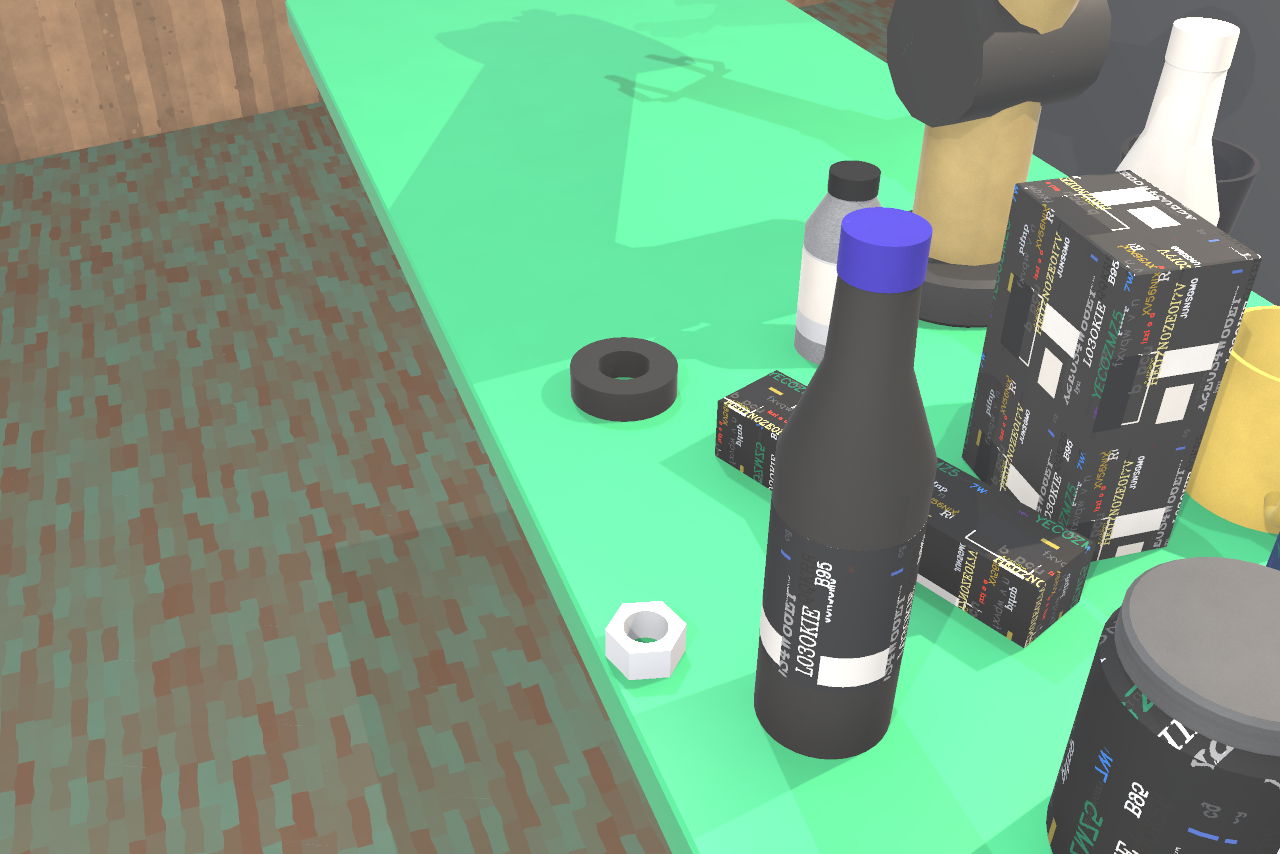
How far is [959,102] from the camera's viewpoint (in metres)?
0.732

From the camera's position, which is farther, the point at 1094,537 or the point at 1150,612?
the point at 1094,537

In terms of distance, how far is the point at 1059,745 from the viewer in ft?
1.727

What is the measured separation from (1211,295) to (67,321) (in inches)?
92.71

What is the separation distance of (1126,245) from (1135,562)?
0.172m

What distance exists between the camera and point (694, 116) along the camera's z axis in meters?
1.120

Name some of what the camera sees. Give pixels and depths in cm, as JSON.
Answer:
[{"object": "box", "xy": [1104, 355], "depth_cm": 55.2}]

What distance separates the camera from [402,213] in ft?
3.112

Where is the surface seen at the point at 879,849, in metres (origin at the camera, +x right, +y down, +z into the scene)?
(0.094, 0.165, 0.483)

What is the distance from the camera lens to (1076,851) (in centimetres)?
45.6

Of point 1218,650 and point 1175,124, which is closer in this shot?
point 1218,650

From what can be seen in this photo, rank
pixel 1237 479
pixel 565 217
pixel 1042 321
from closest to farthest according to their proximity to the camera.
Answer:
pixel 1042 321 → pixel 1237 479 → pixel 565 217

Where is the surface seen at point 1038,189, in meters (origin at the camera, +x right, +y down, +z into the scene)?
(0.191, -0.114, 0.593)

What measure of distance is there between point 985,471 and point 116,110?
9.941 ft

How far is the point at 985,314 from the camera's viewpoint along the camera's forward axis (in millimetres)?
804

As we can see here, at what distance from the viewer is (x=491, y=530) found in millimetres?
1929

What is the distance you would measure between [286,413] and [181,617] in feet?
1.696

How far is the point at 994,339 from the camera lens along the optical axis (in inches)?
25.23
